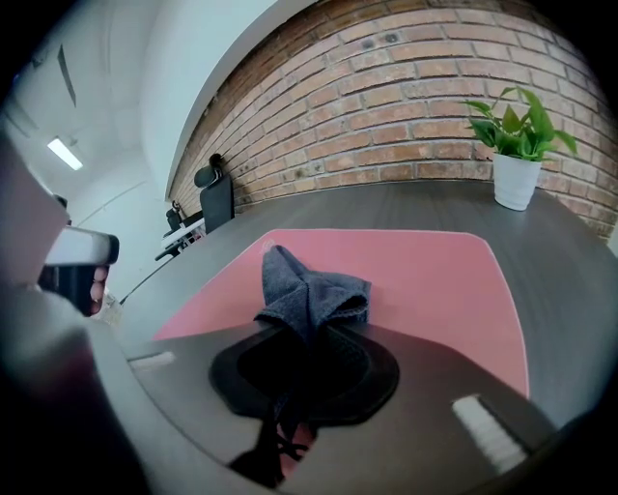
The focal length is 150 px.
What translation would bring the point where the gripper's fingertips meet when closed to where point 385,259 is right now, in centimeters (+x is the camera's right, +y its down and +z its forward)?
(10.1, -3.0, 5.7)

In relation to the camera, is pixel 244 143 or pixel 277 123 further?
pixel 244 143

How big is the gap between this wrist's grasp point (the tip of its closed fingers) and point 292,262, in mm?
58

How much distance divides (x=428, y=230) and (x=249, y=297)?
272mm

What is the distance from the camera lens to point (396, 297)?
12.0 centimetres

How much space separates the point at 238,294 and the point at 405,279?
0.693 feet

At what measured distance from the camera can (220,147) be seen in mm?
758

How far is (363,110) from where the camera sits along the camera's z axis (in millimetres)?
335

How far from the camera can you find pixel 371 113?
330mm

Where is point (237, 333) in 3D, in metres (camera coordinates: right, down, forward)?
(-0.040, 0.051, 0.068)

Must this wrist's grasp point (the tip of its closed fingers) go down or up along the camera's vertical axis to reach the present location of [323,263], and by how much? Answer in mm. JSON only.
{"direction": "up", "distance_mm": 22}

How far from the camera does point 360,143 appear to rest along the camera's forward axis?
0.400m

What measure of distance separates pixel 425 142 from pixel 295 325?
520 millimetres

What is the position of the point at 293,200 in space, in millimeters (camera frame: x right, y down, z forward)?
(-62, -163, 573)

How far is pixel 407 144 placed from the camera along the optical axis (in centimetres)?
33.0

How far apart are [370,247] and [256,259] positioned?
0.637 ft

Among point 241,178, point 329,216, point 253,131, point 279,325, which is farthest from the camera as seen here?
point 241,178

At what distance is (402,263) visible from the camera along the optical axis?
0.492 ft

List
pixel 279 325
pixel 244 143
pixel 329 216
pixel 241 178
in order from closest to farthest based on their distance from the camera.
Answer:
pixel 279 325 < pixel 329 216 < pixel 244 143 < pixel 241 178

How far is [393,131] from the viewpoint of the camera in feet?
1.078

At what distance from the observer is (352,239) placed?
0.722 feet

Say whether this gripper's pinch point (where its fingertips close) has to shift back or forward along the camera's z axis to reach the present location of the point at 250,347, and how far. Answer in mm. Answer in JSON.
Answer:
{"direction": "back", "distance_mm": 49}

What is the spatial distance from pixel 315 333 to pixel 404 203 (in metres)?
0.304

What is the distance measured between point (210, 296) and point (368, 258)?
9.65 inches

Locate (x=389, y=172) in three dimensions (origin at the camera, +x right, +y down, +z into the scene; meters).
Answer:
(0.260, -0.219, 0.405)

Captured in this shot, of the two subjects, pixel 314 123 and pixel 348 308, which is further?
pixel 314 123

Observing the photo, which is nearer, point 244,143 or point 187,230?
point 244,143
